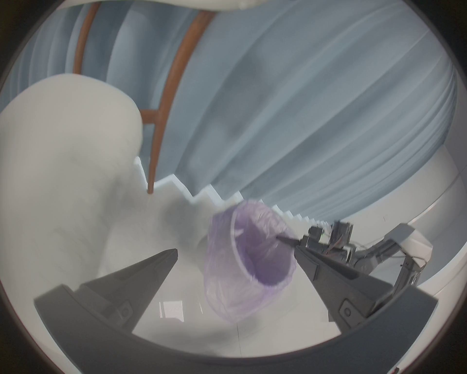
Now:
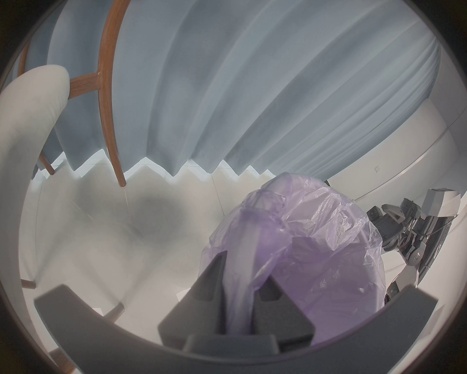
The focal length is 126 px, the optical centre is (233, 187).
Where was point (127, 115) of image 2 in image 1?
[171, 143]
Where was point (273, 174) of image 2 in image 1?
[281, 211]
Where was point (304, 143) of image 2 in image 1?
[313, 187]
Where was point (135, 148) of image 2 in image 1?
[168, 167]
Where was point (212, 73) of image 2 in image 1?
[242, 129]
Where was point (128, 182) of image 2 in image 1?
[155, 191]
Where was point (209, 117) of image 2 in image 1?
[233, 156]
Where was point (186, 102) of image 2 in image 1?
[218, 145]
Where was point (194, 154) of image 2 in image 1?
[214, 182]
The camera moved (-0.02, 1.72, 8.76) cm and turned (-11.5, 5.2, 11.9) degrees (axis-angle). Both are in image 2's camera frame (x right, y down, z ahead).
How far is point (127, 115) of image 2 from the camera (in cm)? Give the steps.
Same point in image 1: (171, 143)
Lens distortion: too large to triangulate
Estimated depth ≈ 22.9 cm
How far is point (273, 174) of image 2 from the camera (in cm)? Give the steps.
Same point in image 1: (281, 211)
Lens distortion: small
With the camera's turn undone = (281, 211) rotated by (11.5, -5.2, -11.9) degrees = (269, 176)
Disparity in x = 269 - 273 = -4 px, too small to triangulate
Estimated depth ≈ 98.3 cm
